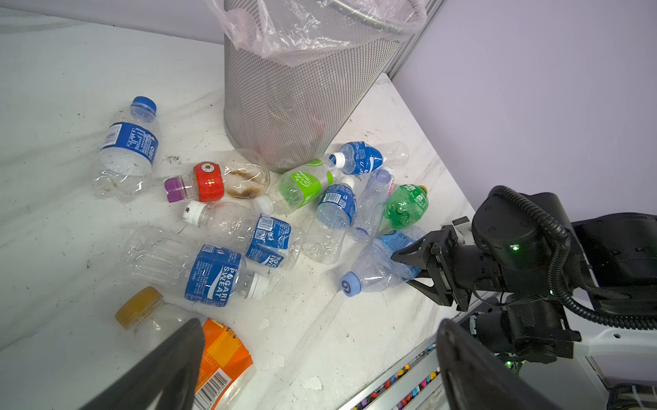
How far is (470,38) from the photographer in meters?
0.66

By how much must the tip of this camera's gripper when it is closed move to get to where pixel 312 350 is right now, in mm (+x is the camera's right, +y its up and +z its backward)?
(-13, -145, -230)

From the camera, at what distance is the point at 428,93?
30.90 inches

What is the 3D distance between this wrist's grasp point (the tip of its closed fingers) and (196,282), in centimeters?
22.0

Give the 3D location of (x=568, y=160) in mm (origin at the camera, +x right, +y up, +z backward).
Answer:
(570, 89, -532)

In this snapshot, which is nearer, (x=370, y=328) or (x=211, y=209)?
(x=211, y=209)

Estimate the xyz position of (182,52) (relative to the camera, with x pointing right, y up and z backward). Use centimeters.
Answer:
(-29.8, 29.6, -49.0)

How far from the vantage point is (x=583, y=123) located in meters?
0.51

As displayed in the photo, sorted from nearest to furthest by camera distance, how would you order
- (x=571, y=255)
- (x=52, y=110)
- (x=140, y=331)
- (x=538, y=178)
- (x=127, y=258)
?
(x=571, y=255) < (x=140, y=331) < (x=127, y=258) < (x=52, y=110) < (x=538, y=178)

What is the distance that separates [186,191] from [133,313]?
0.486 ft

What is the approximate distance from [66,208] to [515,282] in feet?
1.80

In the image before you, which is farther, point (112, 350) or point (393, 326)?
point (393, 326)

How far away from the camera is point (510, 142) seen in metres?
0.62

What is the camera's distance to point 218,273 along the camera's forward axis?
10.54 inches

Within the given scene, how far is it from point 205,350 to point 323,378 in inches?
6.26

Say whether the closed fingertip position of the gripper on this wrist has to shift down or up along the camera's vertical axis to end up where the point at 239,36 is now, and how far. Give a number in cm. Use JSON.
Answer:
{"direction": "up", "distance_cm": 21.8}

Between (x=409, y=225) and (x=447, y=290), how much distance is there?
0.17 metres

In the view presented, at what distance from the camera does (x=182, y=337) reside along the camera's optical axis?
0.08 meters

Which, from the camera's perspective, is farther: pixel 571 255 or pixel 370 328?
pixel 370 328

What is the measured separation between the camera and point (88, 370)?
0.23 metres

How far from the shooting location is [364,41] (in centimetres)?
23.8

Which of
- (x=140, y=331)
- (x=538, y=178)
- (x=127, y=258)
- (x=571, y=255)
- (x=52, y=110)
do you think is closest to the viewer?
(x=571, y=255)

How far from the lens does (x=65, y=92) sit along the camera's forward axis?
1.163ft

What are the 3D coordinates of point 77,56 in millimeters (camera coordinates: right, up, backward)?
(-417, 232, -390)

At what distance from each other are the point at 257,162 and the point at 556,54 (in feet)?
2.30

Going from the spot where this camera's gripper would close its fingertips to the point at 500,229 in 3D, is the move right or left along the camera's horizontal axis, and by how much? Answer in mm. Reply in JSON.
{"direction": "right", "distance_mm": 178}

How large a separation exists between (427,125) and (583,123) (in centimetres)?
37.8
